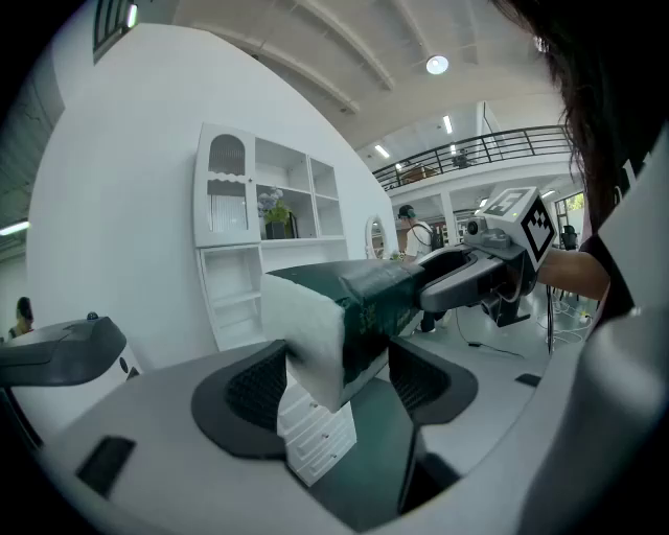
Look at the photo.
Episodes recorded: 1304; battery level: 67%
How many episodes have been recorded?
1304 episodes
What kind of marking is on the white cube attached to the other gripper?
Black and white square marker patterns
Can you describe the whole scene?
A soft-looking package with dark green and white sides is at the jaws of a gripper, while a person's arm is near a second gripper on the right. Behind them is a white shelving unit with a plant on it, against a white wall. Farther back, the large indoor space has an upper level with a dark railing, and other people can be seen.
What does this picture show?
A fisheye view from a gripper shows its dark jaws around a dark green and white package, with another hand-held gripper beside it in a bright white room.
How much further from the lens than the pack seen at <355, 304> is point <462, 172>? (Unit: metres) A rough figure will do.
roughly 3.0 metres
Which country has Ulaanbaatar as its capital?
Ulaanbaatar is the capital of Mongolia.
